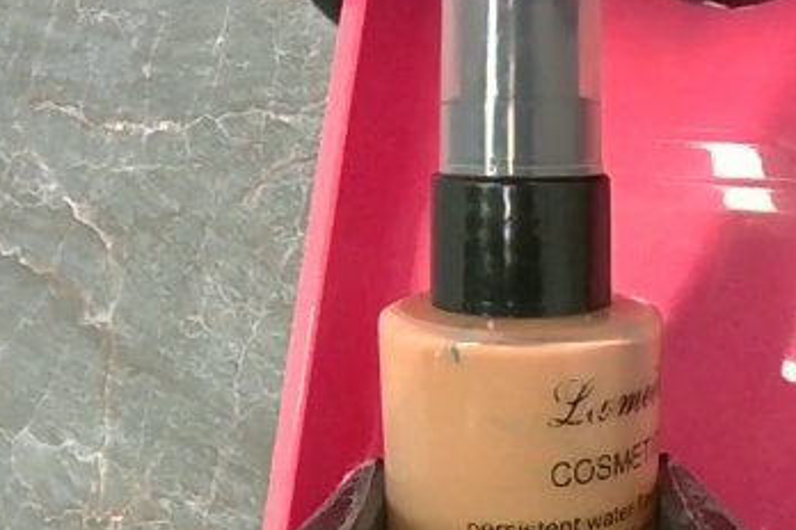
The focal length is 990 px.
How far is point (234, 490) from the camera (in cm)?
23.2
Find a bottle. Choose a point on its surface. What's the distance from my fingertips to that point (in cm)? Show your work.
Where the fingertips would meet: at (526, 487), depth: about 15.0 cm
Bottle: at (518, 350), depth: about 11.3 cm
Forward = object depth - fingertip depth = 11.3 - 15.0 = -3.7 cm
Right of the fingertips: about -0.1 cm
Down from the fingertips: about -2.0 cm
Distance = sqrt(forward^2 + right^2 + down^2) = sqrt((-3.7)^2 + (-0.1)^2 + (-2.0)^2) = 4.2 cm
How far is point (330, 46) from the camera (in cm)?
24.3
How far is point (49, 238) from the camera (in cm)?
27.1
